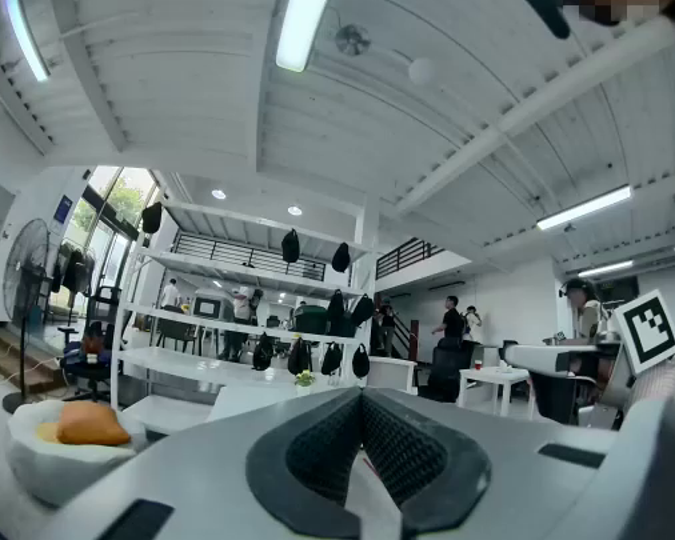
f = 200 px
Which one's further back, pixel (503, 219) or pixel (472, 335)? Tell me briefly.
It would be pixel (472, 335).
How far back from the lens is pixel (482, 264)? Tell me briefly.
About 3.8 metres.
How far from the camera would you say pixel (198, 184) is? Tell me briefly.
5.2 metres or so.
